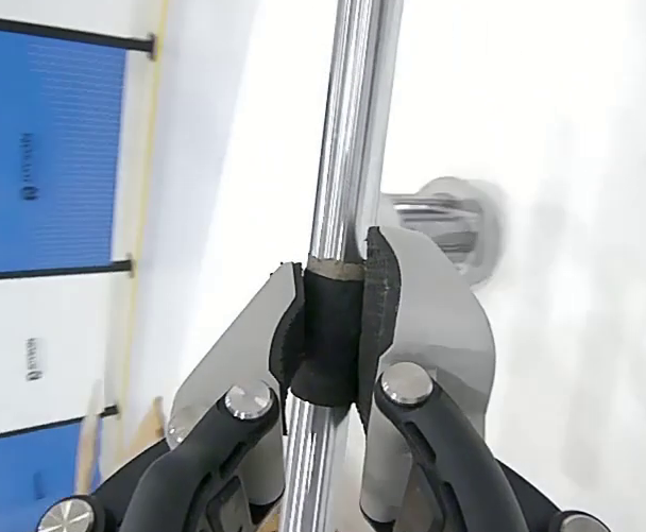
### Say the depth of the surface at x=147, y=2.
A) 8.6 ft
B) 12.4 ft
A

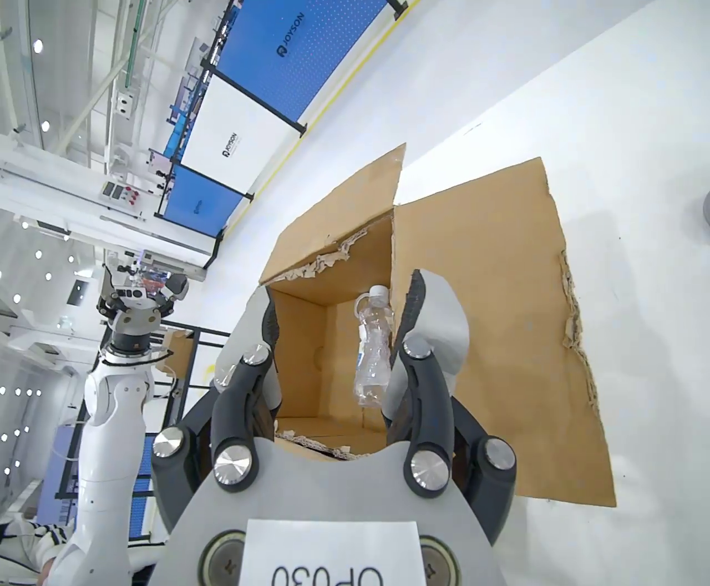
### Say the depth of the surface at x=365, y=374.
A) 2.3 ft
B) 0.6 ft
C) 1.2 ft
D) 0.3 ft
C

